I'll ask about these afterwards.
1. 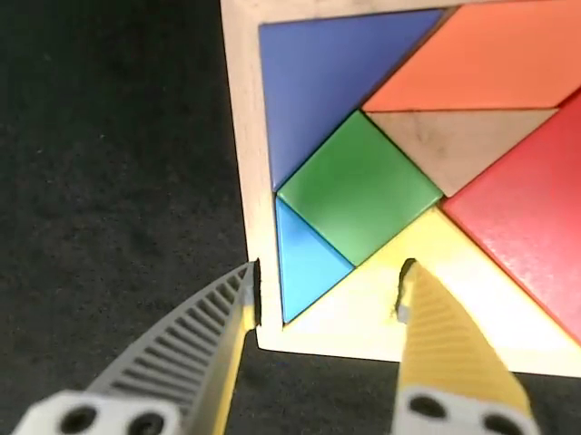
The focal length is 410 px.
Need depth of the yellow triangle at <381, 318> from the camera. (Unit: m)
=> ~0.144m.
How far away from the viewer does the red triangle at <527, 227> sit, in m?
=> ~0.121m.
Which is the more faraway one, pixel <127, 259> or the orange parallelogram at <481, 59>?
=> Pixel <127, 259>.
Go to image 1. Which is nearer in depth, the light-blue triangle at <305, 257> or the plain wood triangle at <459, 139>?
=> The plain wood triangle.
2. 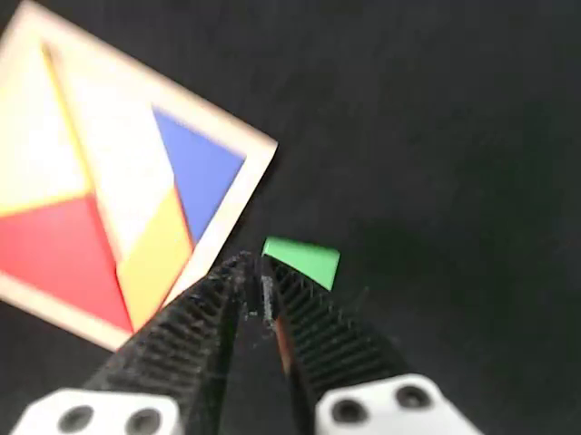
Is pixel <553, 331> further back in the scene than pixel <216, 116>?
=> Yes.
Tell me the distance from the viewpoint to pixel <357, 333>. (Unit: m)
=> ~0.094m.
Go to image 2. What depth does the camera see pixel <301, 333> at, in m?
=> ~0.094m.
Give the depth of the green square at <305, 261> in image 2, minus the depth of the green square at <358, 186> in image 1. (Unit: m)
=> 0.071m.
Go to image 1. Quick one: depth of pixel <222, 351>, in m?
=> ~0.093m.
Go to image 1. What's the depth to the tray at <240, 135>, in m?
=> ~0.129m.
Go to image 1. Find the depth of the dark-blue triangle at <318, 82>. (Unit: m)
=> ~0.118m.
